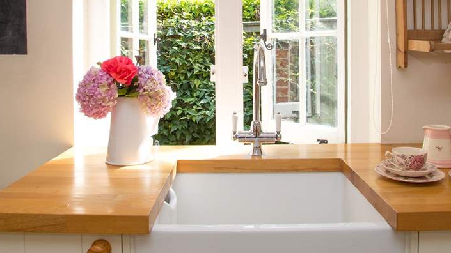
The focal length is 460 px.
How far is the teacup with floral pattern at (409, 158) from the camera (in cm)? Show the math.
Edge pixels: (385, 156), (427, 159)
True size ~ 11.3 cm
Size in pixels = sqrt((427 - 385)**2 + (159 - 156)**2) = 42 px
Depth = focal length * true size / size in pixels = 460 * 11.3 / 42 = 123.8 cm
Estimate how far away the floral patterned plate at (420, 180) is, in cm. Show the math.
Edge pixels: (375, 171), (444, 177)
True size ~ 19.0 cm
Size in pixels = sqrt((444 - 375)**2 + (177 - 171)**2) = 69 px
Depth = focal length * true size / size in pixels = 460 * 19.0 / 69 = 126.7 cm
